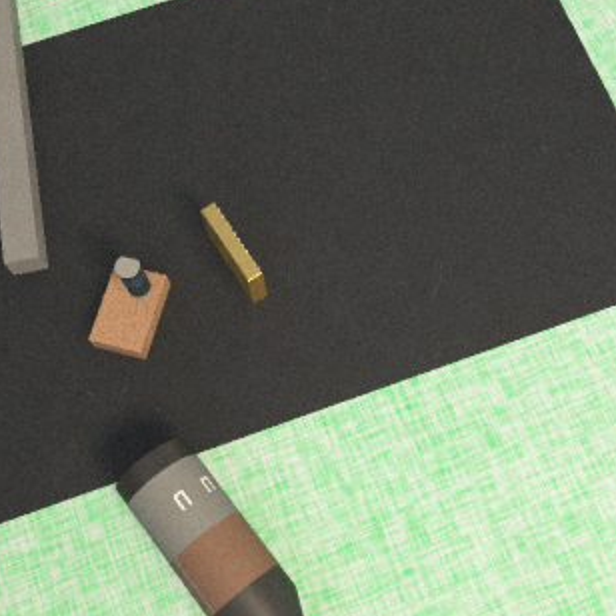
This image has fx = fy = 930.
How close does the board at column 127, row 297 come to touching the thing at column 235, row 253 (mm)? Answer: 44
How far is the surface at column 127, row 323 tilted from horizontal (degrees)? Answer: 0
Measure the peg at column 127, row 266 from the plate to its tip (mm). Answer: 46
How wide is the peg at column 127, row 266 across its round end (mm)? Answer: 17
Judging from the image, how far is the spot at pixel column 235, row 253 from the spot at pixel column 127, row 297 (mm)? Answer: 91
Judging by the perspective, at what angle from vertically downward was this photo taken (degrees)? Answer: 18
